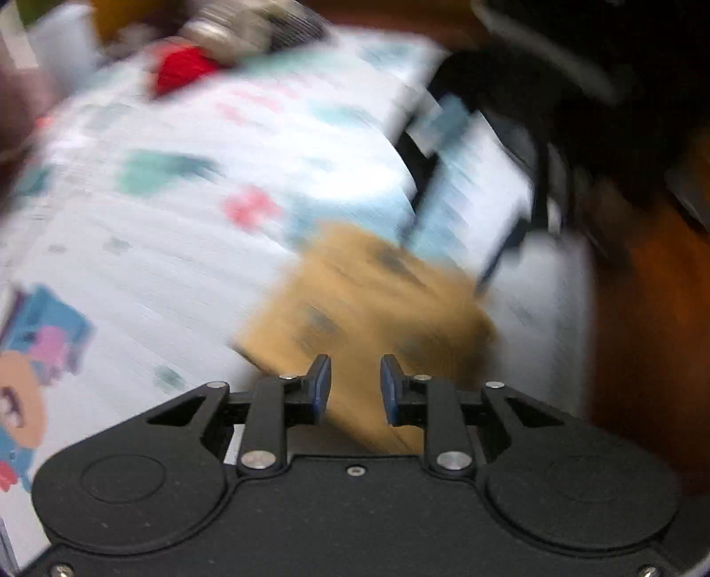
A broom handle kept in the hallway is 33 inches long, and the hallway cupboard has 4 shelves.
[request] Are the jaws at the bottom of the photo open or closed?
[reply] They are open, with a gap between the tips.
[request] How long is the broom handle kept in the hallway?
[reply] The broom handle is 33 inches long.
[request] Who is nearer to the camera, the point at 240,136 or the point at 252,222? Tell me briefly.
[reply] The point at 252,222 is in front.
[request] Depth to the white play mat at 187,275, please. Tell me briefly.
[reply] 30 cm or so.
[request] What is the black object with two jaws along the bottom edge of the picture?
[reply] A robot gripper
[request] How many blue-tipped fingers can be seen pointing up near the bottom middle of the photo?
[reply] Two
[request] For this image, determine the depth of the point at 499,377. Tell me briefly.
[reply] It's about 24 cm away.
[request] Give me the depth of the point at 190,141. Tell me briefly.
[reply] 43 cm from the camera.
